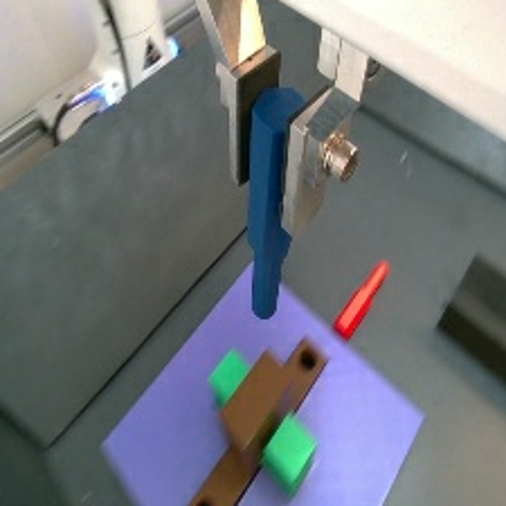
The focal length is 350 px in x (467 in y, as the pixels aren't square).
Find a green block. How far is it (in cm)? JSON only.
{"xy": [288, 453], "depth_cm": 28.8}
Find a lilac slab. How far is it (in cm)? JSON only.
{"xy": [172, 439], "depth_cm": 35.3}
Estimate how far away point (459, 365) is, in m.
0.423
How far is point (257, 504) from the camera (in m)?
0.320
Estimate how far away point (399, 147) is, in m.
0.608
